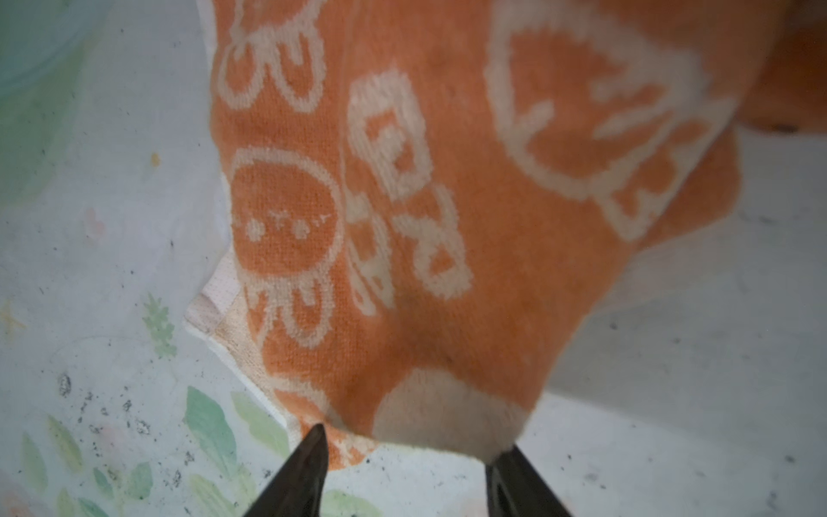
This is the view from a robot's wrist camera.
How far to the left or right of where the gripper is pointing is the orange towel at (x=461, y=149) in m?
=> 0.014 m to the right
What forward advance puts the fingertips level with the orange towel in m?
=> 0.010 m
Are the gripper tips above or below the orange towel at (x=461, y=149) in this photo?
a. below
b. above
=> a. below
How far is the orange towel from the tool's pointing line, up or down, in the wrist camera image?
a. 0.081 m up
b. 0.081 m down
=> a. 0.081 m up
